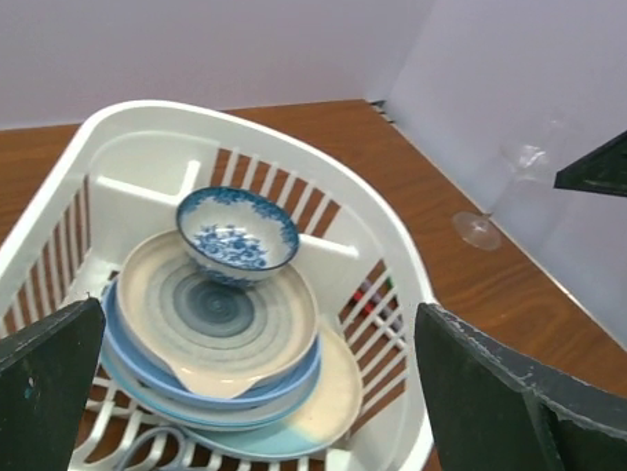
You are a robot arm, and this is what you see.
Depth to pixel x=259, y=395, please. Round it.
Roughly 43 cm
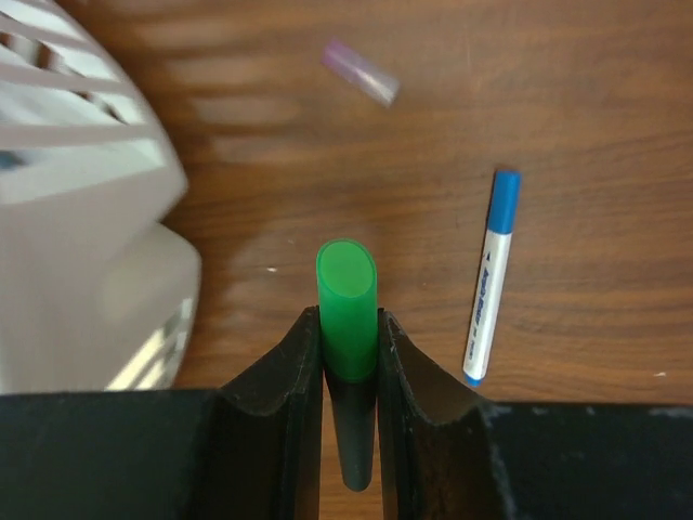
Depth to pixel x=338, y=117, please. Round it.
Roughly 22 cm
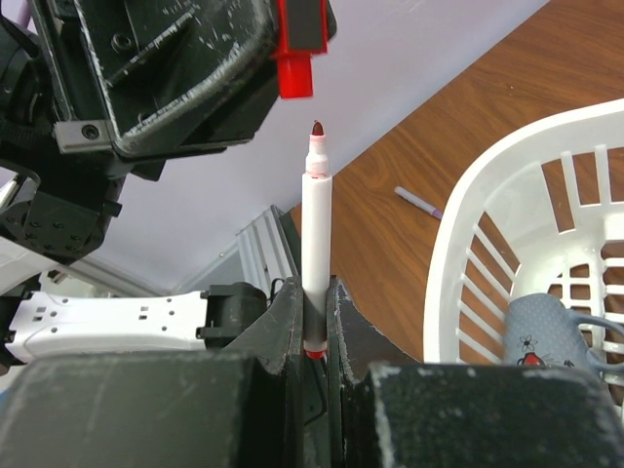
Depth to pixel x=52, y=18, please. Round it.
Roughly 14 cm
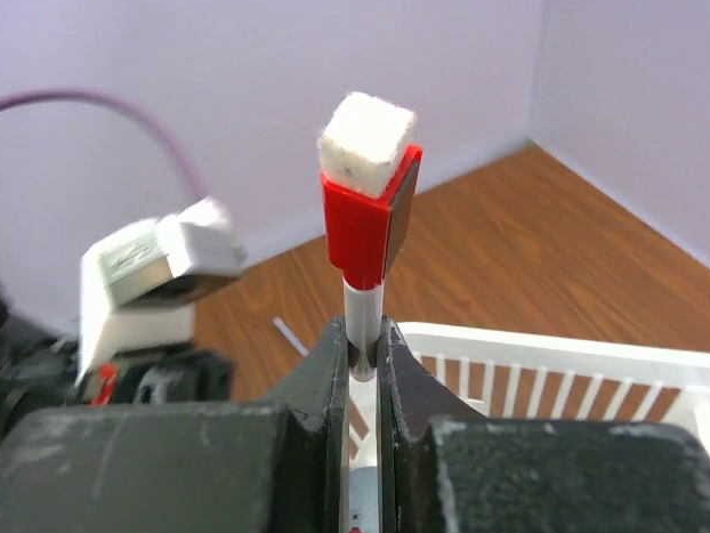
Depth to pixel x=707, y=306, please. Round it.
Roughly 52 cm
